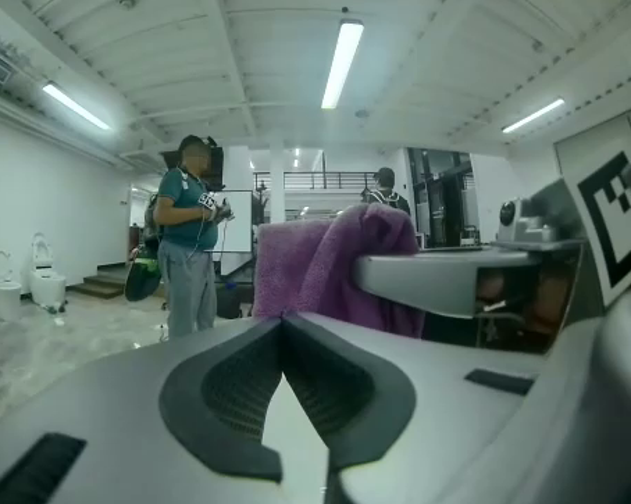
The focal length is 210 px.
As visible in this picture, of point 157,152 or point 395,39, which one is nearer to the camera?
point 395,39

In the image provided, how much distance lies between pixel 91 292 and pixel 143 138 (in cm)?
266.0

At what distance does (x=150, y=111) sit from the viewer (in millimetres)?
1842

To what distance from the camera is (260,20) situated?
980 millimetres

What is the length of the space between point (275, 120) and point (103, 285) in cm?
386.5

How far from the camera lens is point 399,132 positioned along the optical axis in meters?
3.25

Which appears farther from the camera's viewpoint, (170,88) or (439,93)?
(439,93)

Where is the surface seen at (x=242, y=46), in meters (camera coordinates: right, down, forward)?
(-0.580, -1.814, 1.225)

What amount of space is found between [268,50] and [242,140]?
67.97 inches

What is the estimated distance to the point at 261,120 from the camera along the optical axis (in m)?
2.62

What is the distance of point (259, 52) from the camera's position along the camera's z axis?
132.7cm

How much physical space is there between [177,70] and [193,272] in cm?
208.5

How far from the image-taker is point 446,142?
3.42 m

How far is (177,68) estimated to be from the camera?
1292mm

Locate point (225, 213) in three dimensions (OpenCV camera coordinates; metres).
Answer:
(-0.557, -0.235, 1.205)

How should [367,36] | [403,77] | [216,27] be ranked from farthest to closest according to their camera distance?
[403,77] → [367,36] → [216,27]

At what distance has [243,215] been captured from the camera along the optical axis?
8.553 ft
